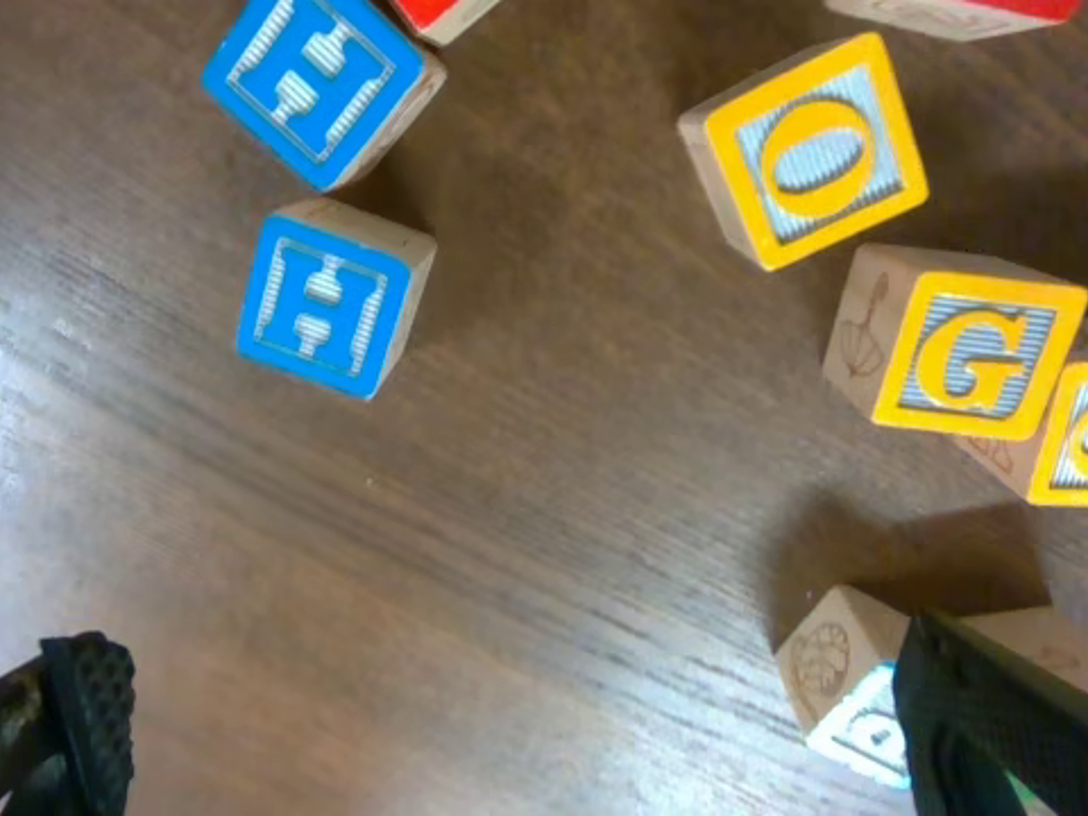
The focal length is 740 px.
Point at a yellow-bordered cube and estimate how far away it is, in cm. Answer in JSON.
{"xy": [799, 143], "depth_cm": 12.6}
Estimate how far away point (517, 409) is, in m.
0.182
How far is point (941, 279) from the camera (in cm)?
13.2
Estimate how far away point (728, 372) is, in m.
0.173
